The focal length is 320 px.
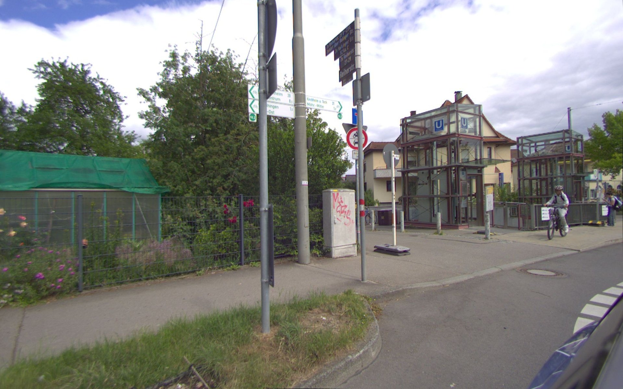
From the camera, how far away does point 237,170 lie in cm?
871

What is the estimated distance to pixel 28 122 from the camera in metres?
16.5

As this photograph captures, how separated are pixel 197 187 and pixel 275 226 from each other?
289 centimetres

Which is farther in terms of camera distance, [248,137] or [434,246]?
[248,137]

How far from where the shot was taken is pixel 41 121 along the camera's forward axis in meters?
16.9

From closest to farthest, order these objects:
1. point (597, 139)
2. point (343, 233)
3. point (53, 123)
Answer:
point (343, 233)
point (53, 123)
point (597, 139)

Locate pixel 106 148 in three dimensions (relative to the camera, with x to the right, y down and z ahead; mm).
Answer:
(-10727, -2155, 17217)

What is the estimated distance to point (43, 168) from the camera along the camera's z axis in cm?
752

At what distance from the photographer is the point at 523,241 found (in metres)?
9.65

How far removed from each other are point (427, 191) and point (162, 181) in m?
10.9

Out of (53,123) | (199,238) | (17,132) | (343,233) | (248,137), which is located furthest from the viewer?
(53,123)

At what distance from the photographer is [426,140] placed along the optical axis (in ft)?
46.2

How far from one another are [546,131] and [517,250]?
15659 millimetres

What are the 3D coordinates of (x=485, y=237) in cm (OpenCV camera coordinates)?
(574, 143, 1038)

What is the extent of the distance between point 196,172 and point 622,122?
4203 centimetres

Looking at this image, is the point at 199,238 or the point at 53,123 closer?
the point at 199,238

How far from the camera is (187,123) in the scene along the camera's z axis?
36.6 ft

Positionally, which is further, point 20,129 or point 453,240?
point 20,129

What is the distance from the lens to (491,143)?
108 feet

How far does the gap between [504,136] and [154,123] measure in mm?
34326

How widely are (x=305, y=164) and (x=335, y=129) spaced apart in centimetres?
142

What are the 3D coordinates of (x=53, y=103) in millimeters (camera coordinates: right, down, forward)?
(-14257, -4726, 18113)

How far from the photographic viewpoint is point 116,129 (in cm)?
1874
